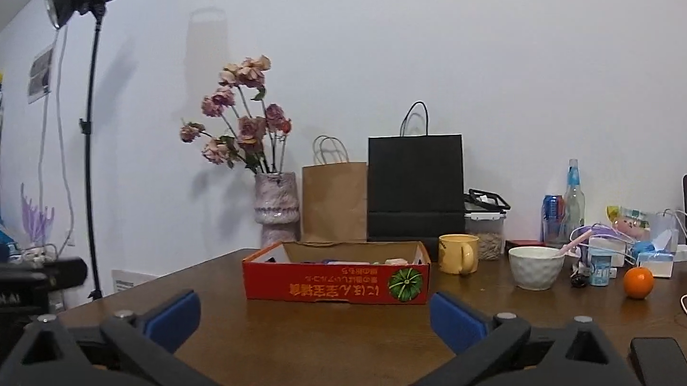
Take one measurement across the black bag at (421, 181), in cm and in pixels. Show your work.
Real size: about 25.1 cm
Edges: (367, 181), (463, 181)
Size in pixels = 463 - 367 = 96 px
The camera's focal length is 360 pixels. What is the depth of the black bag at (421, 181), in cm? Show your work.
Depth = focal length * real size / size in pixels = 360 * 25.1 / 96 = 94.1 cm
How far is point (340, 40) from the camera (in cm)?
103.0
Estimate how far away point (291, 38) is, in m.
1.08
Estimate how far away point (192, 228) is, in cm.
127.2
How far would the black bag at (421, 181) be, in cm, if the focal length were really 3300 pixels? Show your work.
Depth = focal length * real size / size in pixels = 3300 * 25.1 / 96 = 862.8 cm
